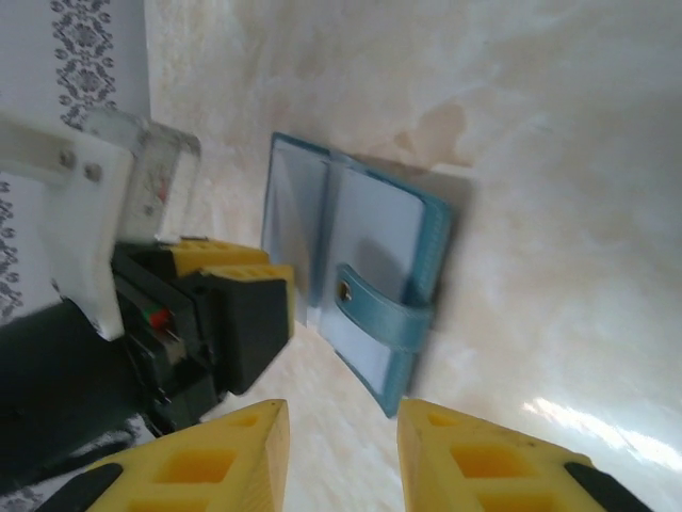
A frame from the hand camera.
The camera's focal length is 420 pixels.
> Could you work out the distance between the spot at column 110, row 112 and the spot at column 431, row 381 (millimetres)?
~164 mm
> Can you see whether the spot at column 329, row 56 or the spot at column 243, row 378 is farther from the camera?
The spot at column 329, row 56
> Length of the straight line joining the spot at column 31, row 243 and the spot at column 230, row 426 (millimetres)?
~633 mm
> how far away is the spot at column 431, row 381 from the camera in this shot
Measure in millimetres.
~189 mm
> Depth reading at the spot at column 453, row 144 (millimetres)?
~168 mm
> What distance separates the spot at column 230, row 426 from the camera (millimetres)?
~76 mm
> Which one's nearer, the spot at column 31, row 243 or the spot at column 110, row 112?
The spot at column 110, row 112
